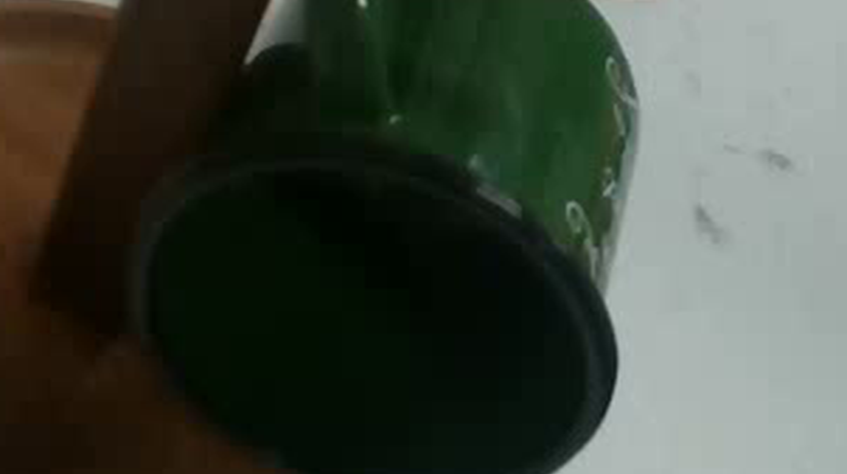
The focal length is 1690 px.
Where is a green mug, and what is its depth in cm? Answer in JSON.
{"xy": [371, 279], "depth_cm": 33.2}
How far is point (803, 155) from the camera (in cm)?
51.4
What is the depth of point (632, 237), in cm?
47.1
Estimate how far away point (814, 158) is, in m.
0.52
